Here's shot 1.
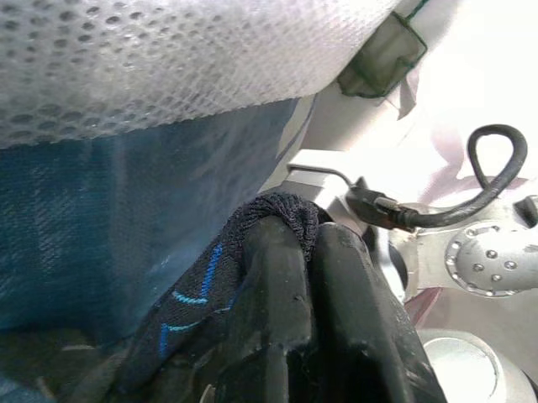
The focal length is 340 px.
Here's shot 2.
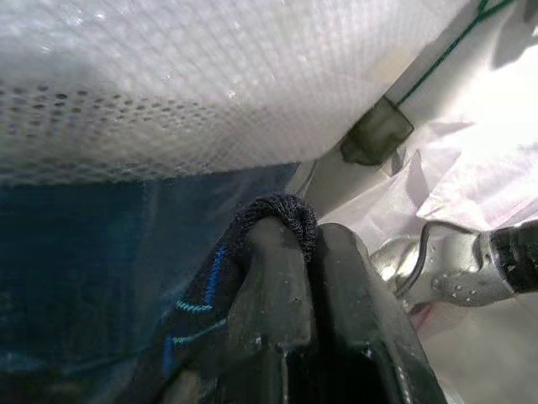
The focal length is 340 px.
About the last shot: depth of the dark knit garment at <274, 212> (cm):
9.4
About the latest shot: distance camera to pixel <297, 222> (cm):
9.0
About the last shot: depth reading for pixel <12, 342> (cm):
26.6
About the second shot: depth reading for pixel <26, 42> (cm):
12.9
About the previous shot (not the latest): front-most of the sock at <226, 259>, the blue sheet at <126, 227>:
sock
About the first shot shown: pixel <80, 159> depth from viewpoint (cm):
17.4
